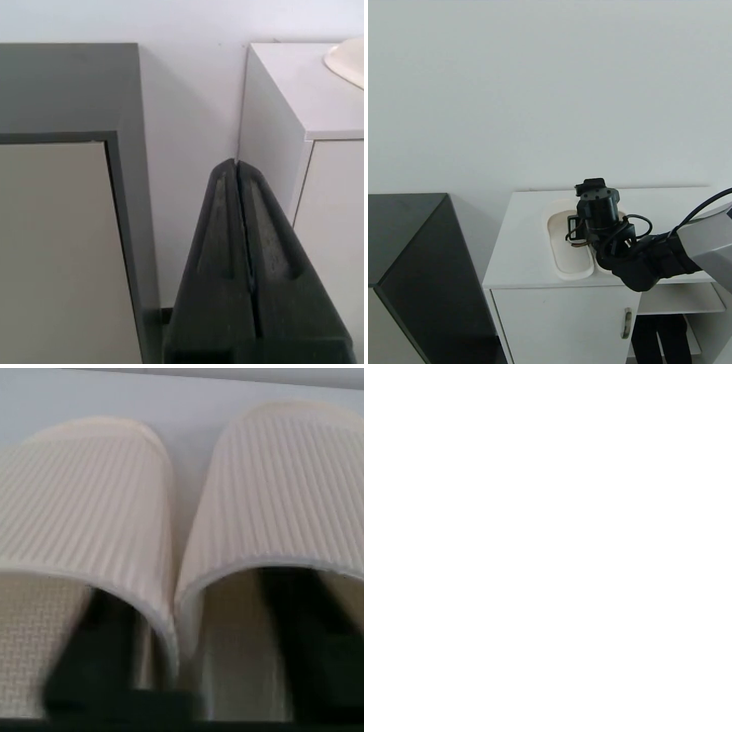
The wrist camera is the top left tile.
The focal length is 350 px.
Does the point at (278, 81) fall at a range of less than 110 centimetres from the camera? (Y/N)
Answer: Y
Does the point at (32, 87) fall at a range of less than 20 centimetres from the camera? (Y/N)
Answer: N
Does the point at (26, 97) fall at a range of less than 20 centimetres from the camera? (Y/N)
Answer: N
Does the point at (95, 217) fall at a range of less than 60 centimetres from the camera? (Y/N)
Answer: Y
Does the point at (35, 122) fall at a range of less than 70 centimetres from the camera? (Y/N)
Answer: Y
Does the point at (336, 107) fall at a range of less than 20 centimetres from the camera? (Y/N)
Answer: N
